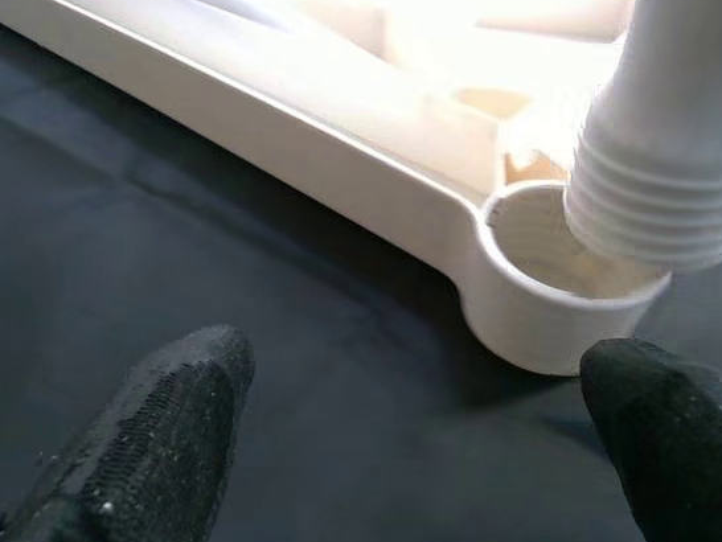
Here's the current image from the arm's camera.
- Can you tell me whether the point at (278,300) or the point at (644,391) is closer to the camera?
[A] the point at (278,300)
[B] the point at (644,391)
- [B]
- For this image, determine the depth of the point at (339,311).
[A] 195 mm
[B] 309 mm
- [A]
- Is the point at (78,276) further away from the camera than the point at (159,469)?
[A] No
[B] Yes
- [B]
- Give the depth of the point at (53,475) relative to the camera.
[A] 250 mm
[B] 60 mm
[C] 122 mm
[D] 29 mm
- [B]
